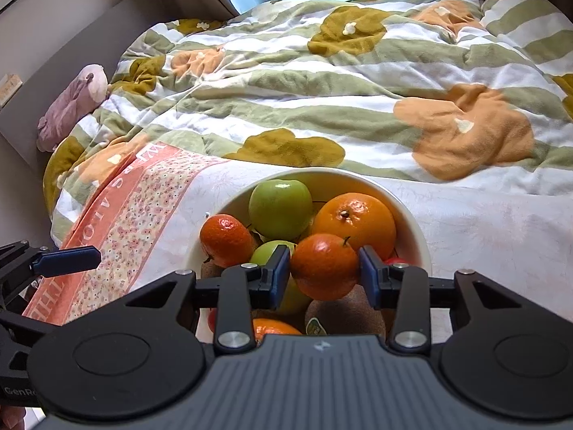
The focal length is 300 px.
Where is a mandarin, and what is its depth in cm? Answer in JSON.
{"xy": [324, 266], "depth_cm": 12.9}
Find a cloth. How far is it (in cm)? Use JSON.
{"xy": [498, 239], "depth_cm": 21.4}
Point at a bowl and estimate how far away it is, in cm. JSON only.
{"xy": [417, 239], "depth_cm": 20.1}
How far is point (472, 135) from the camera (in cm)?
49.9
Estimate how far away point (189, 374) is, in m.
0.043
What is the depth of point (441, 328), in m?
0.175
